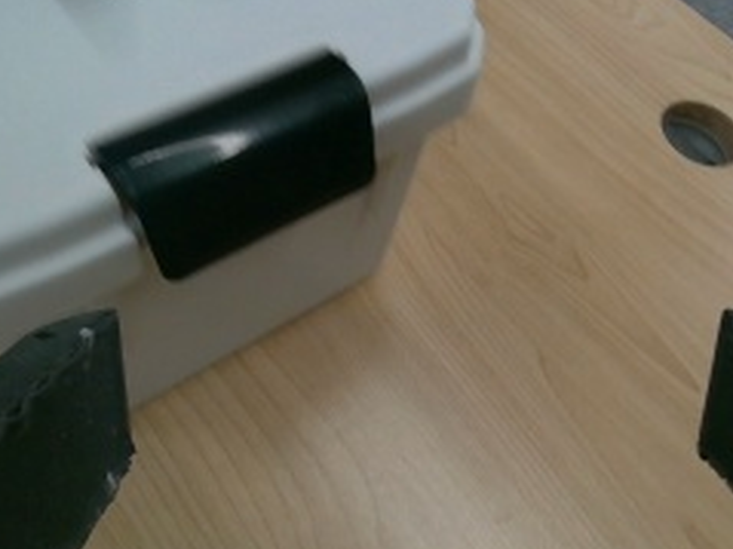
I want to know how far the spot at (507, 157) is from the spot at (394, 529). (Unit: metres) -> ~0.203 metres
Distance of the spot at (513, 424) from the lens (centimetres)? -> ~28.8 centimetres
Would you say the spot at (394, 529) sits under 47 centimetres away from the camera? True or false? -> True
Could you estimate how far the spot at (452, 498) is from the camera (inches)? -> ~10.6 inches
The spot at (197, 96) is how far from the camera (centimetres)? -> ~16.8 centimetres
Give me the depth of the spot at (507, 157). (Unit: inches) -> ~14.3 inches
